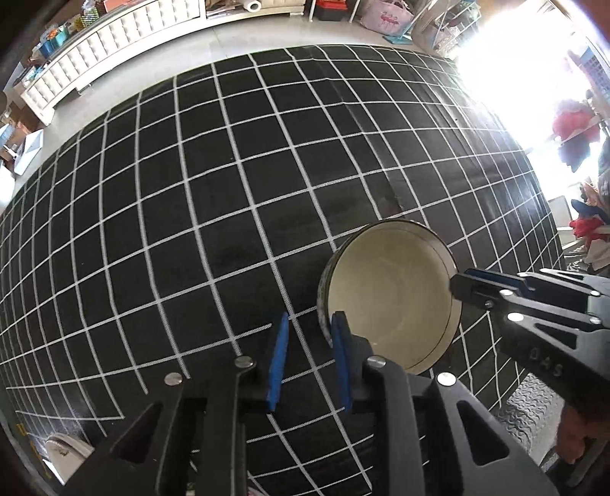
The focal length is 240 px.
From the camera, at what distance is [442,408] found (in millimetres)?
53

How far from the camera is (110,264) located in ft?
0.535

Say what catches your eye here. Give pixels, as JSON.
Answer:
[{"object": "grey textured cushion", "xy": [534, 405]}, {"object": "white plate", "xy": [65, 450]}, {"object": "long white sideboard", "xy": [114, 50]}, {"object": "cream bowl", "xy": [389, 298]}]

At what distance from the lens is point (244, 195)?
0.192 m

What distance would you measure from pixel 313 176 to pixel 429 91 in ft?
0.928

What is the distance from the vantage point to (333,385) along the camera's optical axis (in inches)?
6.97

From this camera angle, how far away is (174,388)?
6.2cm

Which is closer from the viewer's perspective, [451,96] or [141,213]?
[141,213]

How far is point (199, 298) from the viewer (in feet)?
0.567

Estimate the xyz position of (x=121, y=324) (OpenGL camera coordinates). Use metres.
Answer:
(-0.169, -0.064, -0.157)

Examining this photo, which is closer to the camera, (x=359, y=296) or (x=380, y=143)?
(x=359, y=296)

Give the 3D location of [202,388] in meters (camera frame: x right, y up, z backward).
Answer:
(-0.037, -0.048, -0.067)

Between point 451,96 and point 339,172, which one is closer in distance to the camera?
point 339,172

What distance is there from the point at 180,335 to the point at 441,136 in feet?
1.242

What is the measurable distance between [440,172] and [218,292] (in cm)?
27.2

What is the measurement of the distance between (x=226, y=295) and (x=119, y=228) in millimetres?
129

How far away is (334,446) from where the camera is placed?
0.542 feet

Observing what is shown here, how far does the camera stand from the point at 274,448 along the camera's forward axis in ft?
0.520
